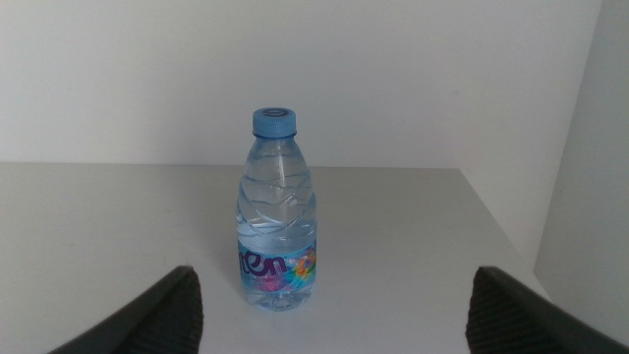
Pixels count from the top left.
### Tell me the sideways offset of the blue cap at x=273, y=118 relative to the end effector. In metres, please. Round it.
0.04 metres to the left.

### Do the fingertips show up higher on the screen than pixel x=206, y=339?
Yes.

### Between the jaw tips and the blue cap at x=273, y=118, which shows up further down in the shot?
In the shot, the jaw tips appear further down.

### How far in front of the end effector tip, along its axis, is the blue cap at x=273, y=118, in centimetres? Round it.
21 centimetres along the approach axis.

